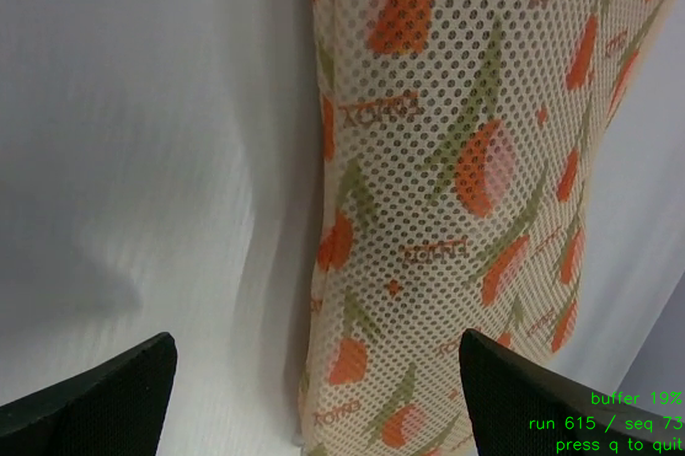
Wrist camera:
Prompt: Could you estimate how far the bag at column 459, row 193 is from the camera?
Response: 15.3 cm

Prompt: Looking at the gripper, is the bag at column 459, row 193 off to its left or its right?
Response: Right

